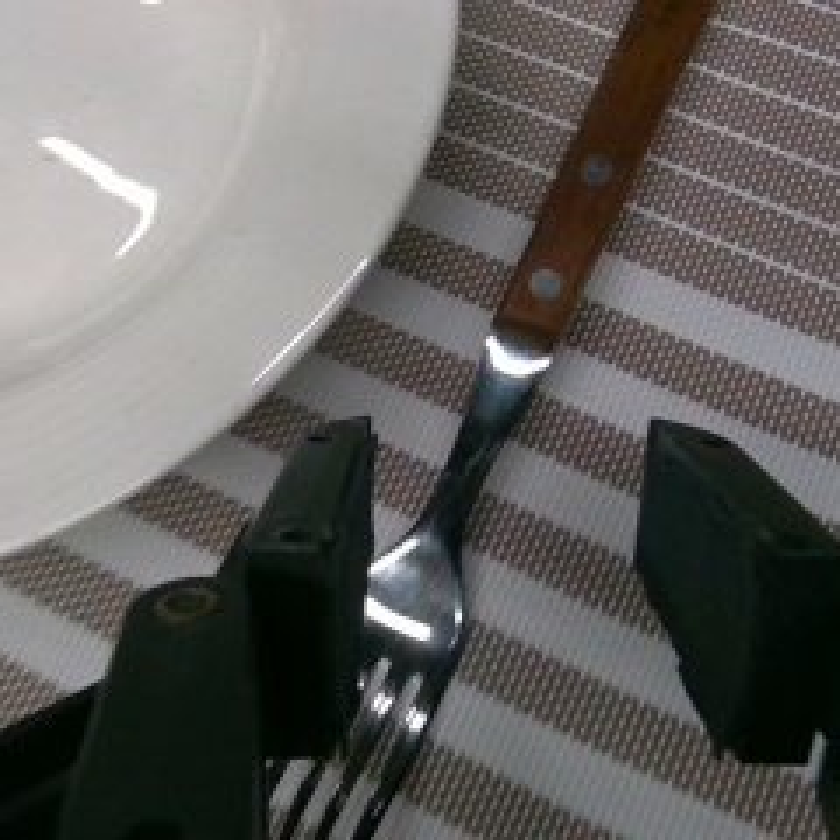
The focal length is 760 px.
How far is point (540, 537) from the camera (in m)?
0.149
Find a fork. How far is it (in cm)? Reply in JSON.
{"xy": [414, 575], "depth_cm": 14.8}
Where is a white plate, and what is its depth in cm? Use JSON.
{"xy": [50, 201], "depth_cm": 16.6}
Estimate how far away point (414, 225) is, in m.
0.168
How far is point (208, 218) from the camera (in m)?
0.154
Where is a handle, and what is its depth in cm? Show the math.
Position in the image: (607, 148)
Edge pixels: (567, 150), (631, 179)
Size in the image = √((631 − 567)² + (179 − 150)²) = 70 px
True size ≈ 1.5 cm
Depth = focal length × true size / size in the image = 760 × 1.5 / 70 = 16.3 cm
